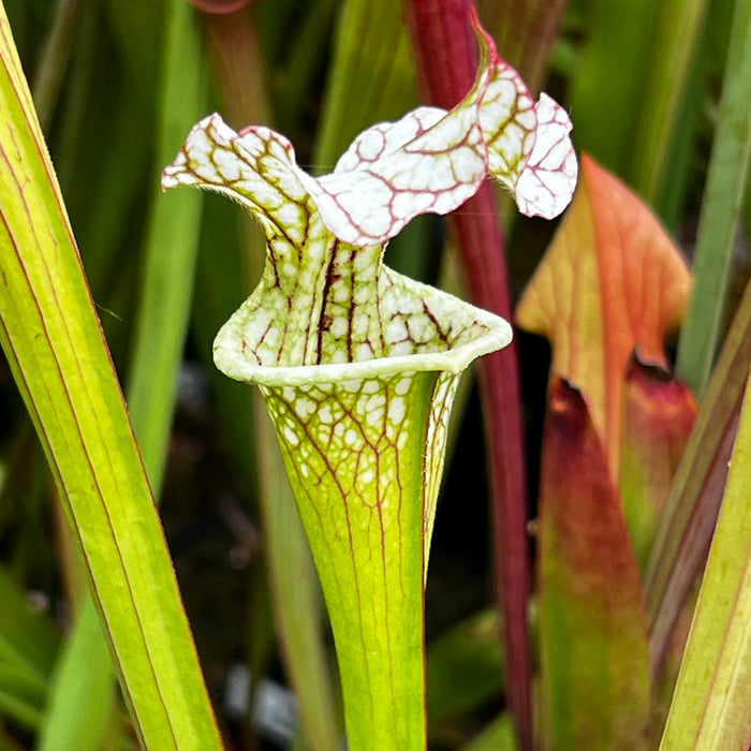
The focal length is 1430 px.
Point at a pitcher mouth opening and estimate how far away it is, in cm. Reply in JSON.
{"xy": [377, 366], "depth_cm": 22.7}
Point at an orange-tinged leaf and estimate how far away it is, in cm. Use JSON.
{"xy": [606, 293], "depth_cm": 34.5}
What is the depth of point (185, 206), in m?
0.33
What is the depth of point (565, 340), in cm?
34.3
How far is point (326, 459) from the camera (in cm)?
23.8
